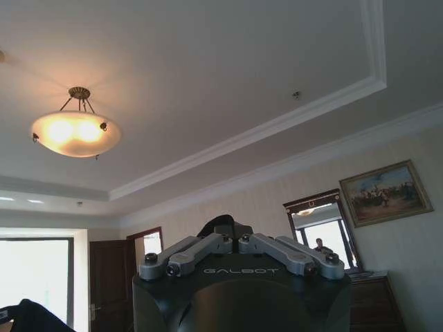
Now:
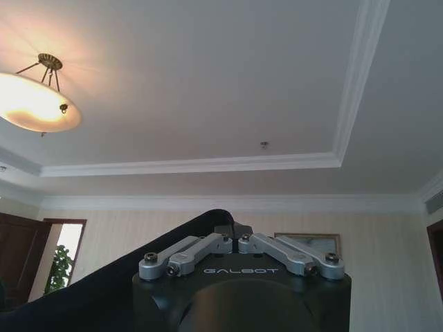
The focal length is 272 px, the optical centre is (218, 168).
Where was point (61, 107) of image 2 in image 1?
[102, 126]
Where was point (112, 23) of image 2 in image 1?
[114, 34]
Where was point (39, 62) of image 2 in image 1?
[71, 97]
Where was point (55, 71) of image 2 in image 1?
[86, 100]
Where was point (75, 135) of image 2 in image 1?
[124, 153]
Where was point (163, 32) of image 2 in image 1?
[160, 21]
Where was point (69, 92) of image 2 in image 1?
[104, 112]
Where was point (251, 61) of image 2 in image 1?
[251, 13]
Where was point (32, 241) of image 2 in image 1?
[124, 257]
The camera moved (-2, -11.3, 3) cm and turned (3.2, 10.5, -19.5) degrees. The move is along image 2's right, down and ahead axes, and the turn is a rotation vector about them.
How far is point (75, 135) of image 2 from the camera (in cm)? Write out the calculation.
Match in image 1: (124, 153)
Lens distortion: small
With the camera's turn undone = (124, 153) rotated by (-3.2, -10.5, 19.5) degrees = (74, 126)
Shift in y = 126 − 135 = -9 px, too small to triangulate
Depth by eye ≈ 284.5 cm
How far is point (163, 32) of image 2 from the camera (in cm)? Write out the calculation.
Match in image 1: (160, 21)
Lens distortion: small
With the camera's turn undone = (160, 21) rotated by (-3.2, -10.5, 19.5) degrees = (161, 15)
Shift in y = 15 − 32 = -17 px
Pixels from centre = 15 − 168 = -153 px
Depth = (focal length × move down − pixels from centre × move ahead) ÷ shift = (272 × (-11.3) − (-153) × 3) ÷ (-17) = (-3073.6 − (-459)) ÷ (-17) = -2614.6 ÷ (-17) = 153.8 cm
